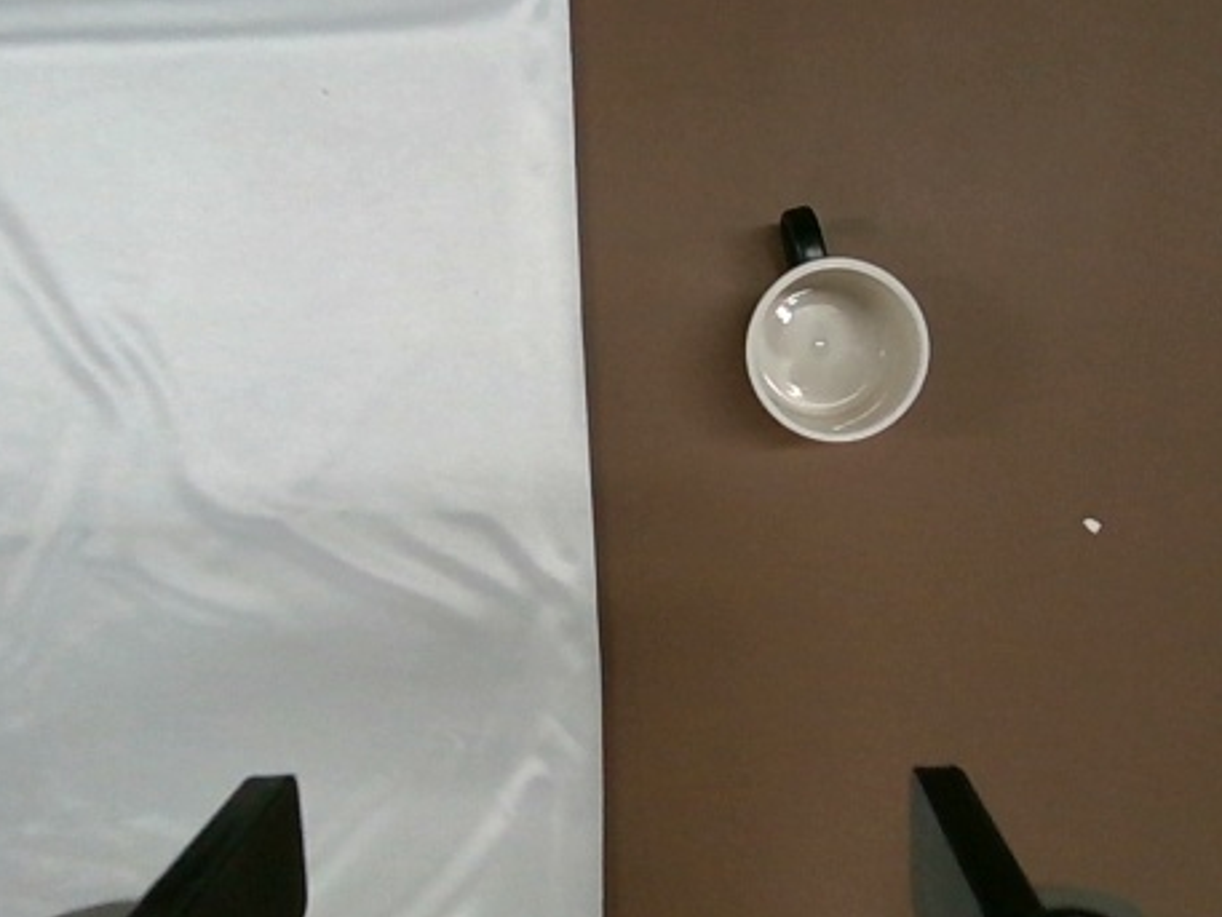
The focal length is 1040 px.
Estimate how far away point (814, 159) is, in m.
0.613
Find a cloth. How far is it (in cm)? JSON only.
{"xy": [204, 418], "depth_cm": 63.4}
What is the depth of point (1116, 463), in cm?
62.1
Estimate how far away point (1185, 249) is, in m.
0.609
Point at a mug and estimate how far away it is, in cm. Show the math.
Pixel: (840, 346)
Edges: (810, 435), (864, 262)
Apparent span = sqrt((864 - 810)^2 + (435 - 262)^2) = 181 px
Real span: about 10.5 cm
Distance = focal length * real span / apparent span = 1040 * 10.5 / 181 = 60.3 cm
